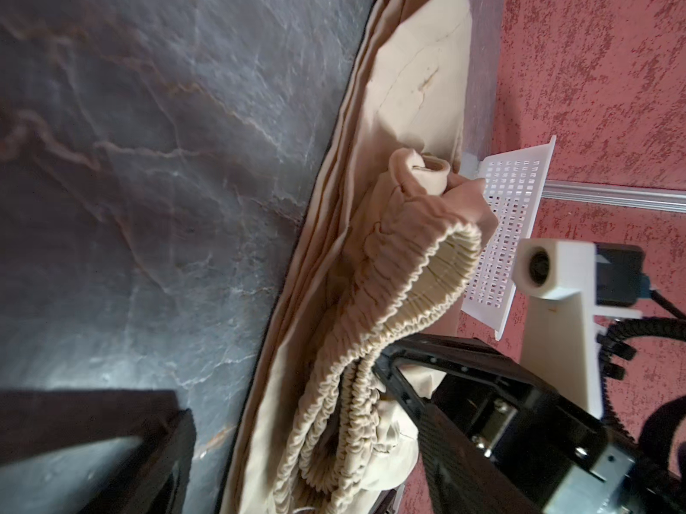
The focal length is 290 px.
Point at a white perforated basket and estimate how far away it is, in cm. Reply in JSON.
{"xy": [513, 171], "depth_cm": 52.8}
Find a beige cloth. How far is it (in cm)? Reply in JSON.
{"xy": [406, 89], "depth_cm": 15.5}
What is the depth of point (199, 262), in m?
0.089
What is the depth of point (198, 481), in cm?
11.0
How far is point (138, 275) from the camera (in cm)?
7.5
